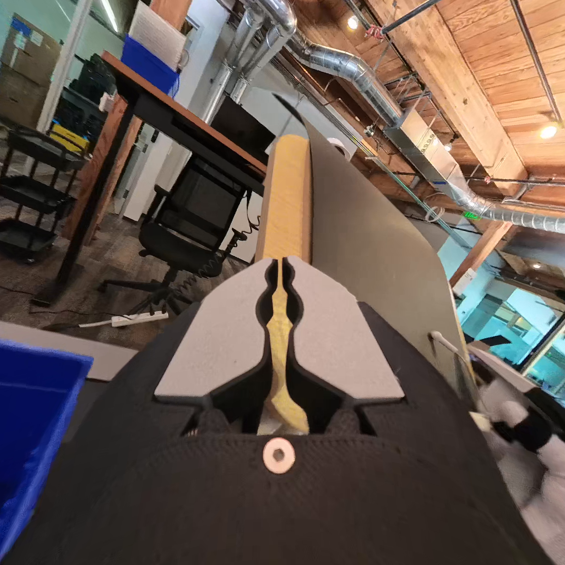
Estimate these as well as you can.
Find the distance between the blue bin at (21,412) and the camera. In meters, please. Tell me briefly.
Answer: The camera sees the blue bin at (21,412) at a depth of 0.161 meters.
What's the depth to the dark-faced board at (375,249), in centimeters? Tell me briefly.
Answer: The z-distance from the camera to the dark-faced board at (375,249) is 24.6 centimeters.
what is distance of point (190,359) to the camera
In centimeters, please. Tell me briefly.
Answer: The range from the camera to point (190,359) is 7.3 centimeters.
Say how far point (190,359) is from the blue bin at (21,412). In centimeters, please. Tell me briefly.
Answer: distance from point (190,359) to the blue bin at (21,412) is roughly 17.7 centimeters
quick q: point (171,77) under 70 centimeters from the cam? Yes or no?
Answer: No.
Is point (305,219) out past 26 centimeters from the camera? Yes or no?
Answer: No.
